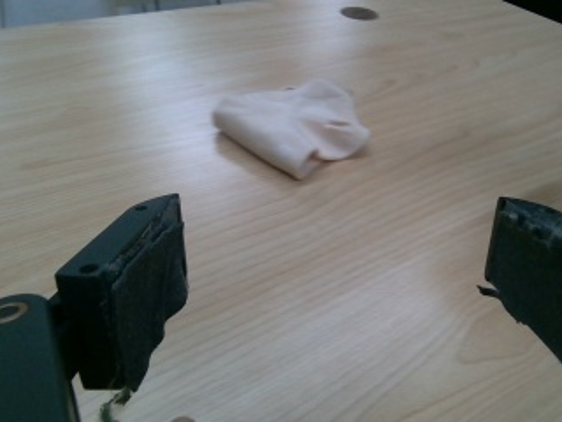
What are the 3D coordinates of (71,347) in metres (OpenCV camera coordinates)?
(-0.036, 0.023, 0.066)

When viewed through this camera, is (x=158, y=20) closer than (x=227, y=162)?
No

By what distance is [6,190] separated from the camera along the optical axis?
0.762 ft

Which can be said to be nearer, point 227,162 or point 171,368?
point 171,368

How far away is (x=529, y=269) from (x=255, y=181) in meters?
0.184

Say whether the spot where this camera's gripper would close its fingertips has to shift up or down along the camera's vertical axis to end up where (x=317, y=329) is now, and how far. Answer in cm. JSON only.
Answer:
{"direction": "down", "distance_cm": 4.8}

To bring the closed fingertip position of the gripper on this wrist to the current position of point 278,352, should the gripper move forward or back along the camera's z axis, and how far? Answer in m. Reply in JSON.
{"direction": "forward", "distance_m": 0.056}

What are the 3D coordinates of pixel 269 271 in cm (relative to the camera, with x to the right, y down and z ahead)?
(-0.6, 3.1, 19.8)

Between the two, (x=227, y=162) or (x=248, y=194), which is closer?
(x=248, y=194)

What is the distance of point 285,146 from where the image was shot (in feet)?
0.801

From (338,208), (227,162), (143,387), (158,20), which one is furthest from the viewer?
(158,20)

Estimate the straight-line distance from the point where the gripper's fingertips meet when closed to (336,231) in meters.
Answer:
0.108

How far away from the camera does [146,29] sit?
0.411m

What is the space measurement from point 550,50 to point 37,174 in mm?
533

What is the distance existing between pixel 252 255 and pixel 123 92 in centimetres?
19.9

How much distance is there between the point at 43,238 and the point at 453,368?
216 mm

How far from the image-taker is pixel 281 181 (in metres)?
0.247

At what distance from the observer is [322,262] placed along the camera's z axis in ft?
0.668

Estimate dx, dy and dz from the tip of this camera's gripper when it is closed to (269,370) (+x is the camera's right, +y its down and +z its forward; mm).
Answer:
(-20, 60, 50)

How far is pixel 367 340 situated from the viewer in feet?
0.570

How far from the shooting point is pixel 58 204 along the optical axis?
8.89 inches

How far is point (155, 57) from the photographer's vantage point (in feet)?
1.193

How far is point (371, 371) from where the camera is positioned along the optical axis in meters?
0.163

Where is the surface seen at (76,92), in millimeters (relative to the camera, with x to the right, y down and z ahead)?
(-164, -95, 313)

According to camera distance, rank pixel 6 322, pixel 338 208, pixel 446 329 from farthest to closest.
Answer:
1. pixel 338 208
2. pixel 446 329
3. pixel 6 322

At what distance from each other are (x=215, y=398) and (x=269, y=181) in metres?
0.133
